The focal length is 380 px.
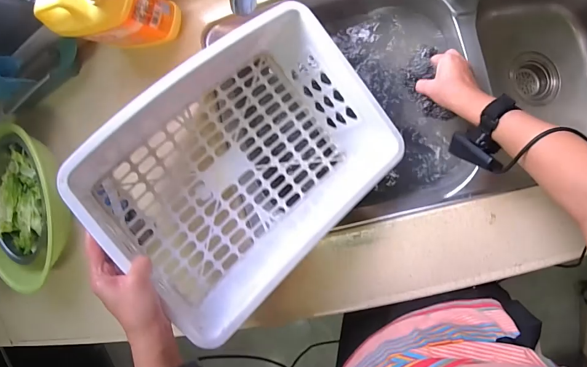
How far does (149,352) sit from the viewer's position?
1.091 ft

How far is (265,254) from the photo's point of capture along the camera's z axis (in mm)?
538

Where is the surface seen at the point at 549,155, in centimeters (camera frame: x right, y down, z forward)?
(25.1, -3.4, 31.3)

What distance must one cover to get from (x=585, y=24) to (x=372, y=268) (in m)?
0.62

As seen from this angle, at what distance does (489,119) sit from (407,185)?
0.26 meters

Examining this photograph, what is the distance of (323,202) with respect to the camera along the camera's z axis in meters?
0.59

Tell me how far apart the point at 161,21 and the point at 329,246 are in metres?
0.43

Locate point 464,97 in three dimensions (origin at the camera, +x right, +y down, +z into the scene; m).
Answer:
(0.213, -0.114, 0.438)

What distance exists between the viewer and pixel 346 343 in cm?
65.2

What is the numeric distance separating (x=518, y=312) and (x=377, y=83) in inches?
16.96

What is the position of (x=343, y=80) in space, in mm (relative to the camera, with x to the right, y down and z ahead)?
(64, -141, 500)

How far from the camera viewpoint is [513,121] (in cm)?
37.6

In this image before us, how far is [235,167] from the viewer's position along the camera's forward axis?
1.831ft

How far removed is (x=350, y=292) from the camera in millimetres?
547

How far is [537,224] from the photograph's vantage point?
47.1 centimetres

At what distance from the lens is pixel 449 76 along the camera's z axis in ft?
1.52
